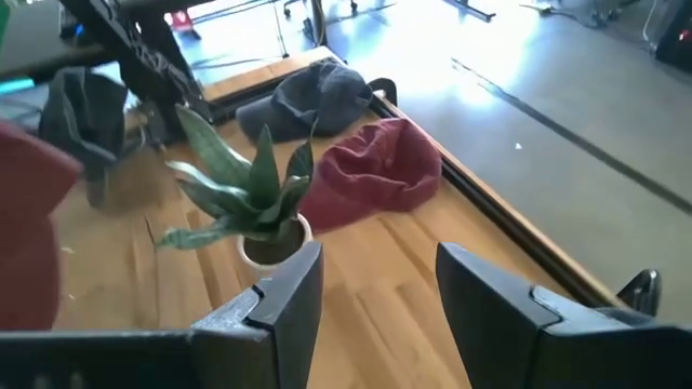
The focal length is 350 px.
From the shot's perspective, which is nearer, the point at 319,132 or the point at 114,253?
the point at 114,253

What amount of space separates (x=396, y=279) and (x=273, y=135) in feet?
1.25

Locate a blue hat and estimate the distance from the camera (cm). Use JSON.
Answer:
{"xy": [308, 97], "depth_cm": 71.2}

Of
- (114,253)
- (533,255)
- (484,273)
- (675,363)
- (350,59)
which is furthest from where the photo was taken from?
(350,59)

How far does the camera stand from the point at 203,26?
3352 mm

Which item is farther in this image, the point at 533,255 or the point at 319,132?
the point at 319,132

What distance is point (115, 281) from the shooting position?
0.51 metres

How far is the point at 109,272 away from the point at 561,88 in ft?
8.29

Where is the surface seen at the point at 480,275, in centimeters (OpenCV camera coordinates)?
(3.0, 1.8, 8.0)

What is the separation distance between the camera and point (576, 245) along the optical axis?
144.1cm

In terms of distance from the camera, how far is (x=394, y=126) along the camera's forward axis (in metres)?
0.60

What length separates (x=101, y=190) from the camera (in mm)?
645

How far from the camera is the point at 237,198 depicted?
343 mm

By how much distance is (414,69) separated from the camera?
2541mm

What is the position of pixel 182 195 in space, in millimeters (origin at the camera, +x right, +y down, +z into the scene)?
(-301, -1, 619)

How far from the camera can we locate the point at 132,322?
46.3cm

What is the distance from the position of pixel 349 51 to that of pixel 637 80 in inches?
77.95

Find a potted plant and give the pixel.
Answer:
(254, 205)

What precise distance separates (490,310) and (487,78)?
2595mm
